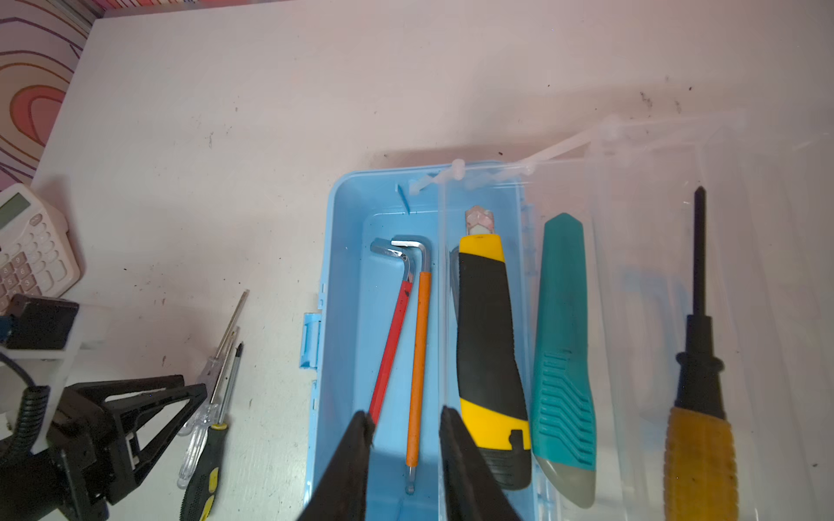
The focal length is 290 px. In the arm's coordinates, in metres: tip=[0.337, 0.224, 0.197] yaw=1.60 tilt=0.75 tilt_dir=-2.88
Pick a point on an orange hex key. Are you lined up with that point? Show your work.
Orange hex key: at (417, 361)
Spot straight below the gripper: (440, 371)
Offset right in the image ≈ -0.020 m
Offset up in the image ≈ 0.009 m
Image right, in the arm's axes = (cos(yaw), sin(yaw)) = (cos(1.60), sin(1.60)) = (-0.029, 1.000)
Image up, in the arm's axes = (-sin(yaw), cos(yaw)) = (-1.000, -0.029)
Move = offset right × image right + offset up × image up = -0.020 × (-0.029, 1.000) + 0.009 × (-1.000, -0.029) = (-0.008, -0.020) m
Goal = tip + move = (0.337, 0.224) + (-0.008, -0.020) = (0.329, 0.204) m
Length of the move = √((-0.008)² + (-0.020)²) = 0.022 m
Lined up (within 0.02 m)? 0.022 ≥ 0.02, so no
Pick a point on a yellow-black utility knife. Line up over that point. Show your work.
Yellow-black utility knife: at (490, 343)
Spot straight below the gripper: (440, 371)
Offset right in the image ≈ 0.039 m
Offset up in the image ≈ 0.023 m
Image right, in the arm's axes = (cos(yaw), sin(yaw)) = (cos(1.60), sin(1.60)) = (-0.029, 1.000)
Image up, in the arm's axes = (-sin(yaw), cos(yaw)) = (-1.000, -0.029)
Move = offset right × image right + offset up × image up = 0.039 × (-0.029, 1.000) + 0.023 × (-1.000, -0.029) = (-0.024, 0.038) m
Goal = tip + move = (0.337, 0.224) + (-0.024, 0.038) = (0.313, 0.262) m
Length of the move = √((-0.024)² + 0.038²) = 0.045 m
Lined up before moving (within 0.02 m)? 0.045 ≥ 0.02, so no
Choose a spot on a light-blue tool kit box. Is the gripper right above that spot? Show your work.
Light-blue tool kit box: at (356, 270)
Spot straight below the gripper: (440, 371)
Offset right in the image ≈ -0.078 m
Offset up in the image ≈ 0.089 m
Image right, in the arm's axes = (cos(yaw), sin(yaw)) = (cos(1.60), sin(1.60)) = (-0.029, 1.000)
Image up, in the arm's axes = (-sin(yaw), cos(yaw)) = (-1.000, -0.029)
Move = offset right × image right + offset up × image up = -0.078 × (-0.029, 1.000) + 0.089 × (-1.000, -0.029) = (-0.087, -0.081) m
Goal = tip + move = (0.337, 0.224) + (-0.087, -0.081) = (0.250, 0.143) m
Length of the move = √((-0.087)² + (-0.081)²) = 0.119 m
Lined up (within 0.02 m)? 0.119 ≥ 0.02, so no
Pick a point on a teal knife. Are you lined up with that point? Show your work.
Teal knife: at (564, 352)
Spot straight below the gripper: (440, 371)
Offset right in the image ≈ 0.082 m
Offset up in the image ≈ 0.019 m
Image right, in the arm's axes = (cos(yaw), sin(yaw)) = (cos(1.60), sin(1.60)) = (-0.029, 1.000)
Image up, in the arm's axes = (-sin(yaw), cos(yaw)) = (-1.000, -0.029)
Move = offset right × image right + offset up × image up = 0.082 × (-0.029, 1.000) + 0.019 × (-1.000, -0.029) = (-0.021, 0.081) m
Goal = tip + move = (0.337, 0.224) + (-0.021, 0.081) = (0.316, 0.305) m
Length of the move = √((-0.021)² + 0.081²) = 0.084 m
Lined up (within 0.02 m)? 0.084 ≥ 0.02, so no
